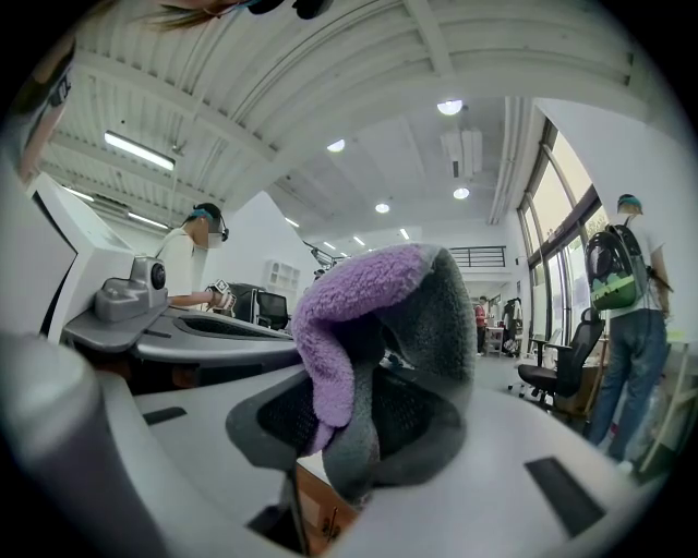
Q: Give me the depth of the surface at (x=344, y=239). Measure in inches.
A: 267.9 inches
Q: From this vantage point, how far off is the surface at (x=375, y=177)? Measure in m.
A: 4.581 metres
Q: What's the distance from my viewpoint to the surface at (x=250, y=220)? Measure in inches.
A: 130.3 inches
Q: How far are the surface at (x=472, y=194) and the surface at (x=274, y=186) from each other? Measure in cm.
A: 645.7 centimetres
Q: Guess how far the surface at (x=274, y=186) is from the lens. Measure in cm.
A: 474.4 centimetres
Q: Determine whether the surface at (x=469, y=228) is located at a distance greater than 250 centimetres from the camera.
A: yes
